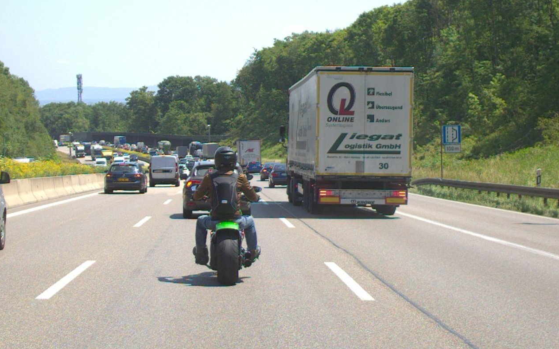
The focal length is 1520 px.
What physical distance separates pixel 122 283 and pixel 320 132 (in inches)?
1030

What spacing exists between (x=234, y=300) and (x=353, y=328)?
2.63m

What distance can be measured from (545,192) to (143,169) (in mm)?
24183

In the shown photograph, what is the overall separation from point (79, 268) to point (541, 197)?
100 ft

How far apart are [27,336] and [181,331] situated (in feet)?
4.38

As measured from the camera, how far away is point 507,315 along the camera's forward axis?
49.4 ft

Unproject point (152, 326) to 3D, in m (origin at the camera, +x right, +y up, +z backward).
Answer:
(-1.16, -1.38, -13.78)

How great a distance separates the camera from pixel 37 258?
73.3ft

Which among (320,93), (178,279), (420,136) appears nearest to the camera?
(178,279)

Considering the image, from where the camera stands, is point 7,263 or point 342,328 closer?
point 342,328

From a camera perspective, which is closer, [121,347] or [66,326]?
[121,347]

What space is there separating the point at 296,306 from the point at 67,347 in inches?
167

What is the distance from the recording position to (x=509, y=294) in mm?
17354

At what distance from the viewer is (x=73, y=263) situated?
841 inches

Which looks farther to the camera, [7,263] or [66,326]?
[7,263]

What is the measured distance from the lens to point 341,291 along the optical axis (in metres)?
17.5

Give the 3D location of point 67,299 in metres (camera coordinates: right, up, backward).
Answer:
(-2.27, -1.33, -16.18)

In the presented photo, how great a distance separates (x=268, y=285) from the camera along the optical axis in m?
17.5

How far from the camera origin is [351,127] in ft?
129

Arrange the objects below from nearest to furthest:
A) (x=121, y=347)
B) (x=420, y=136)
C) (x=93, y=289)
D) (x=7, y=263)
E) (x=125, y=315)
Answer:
1. (x=121, y=347)
2. (x=125, y=315)
3. (x=93, y=289)
4. (x=7, y=263)
5. (x=420, y=136)

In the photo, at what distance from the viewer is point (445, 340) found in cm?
1287

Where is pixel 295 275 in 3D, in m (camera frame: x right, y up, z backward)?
(0.20, -1.30, -19.70)

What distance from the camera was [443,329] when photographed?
1360 cm
